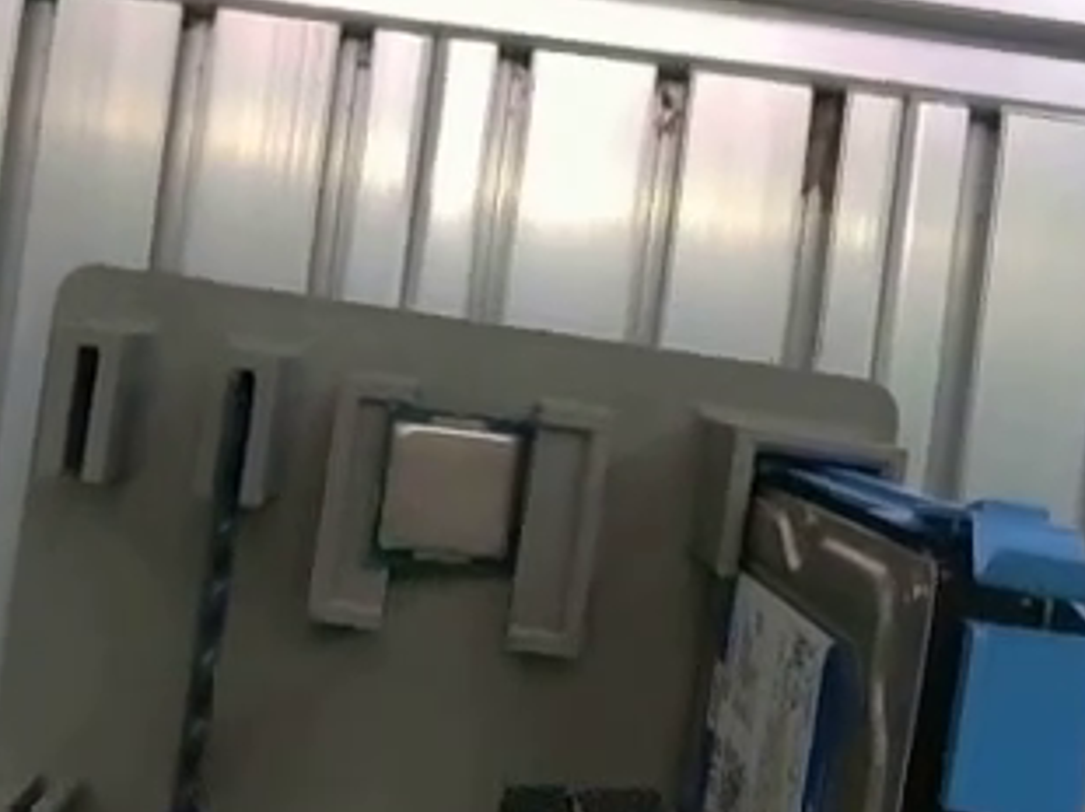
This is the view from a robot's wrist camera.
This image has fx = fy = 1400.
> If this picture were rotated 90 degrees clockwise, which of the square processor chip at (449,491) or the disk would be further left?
the disk
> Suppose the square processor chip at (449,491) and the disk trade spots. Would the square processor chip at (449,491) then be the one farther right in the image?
yes
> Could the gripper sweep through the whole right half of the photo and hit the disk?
yes
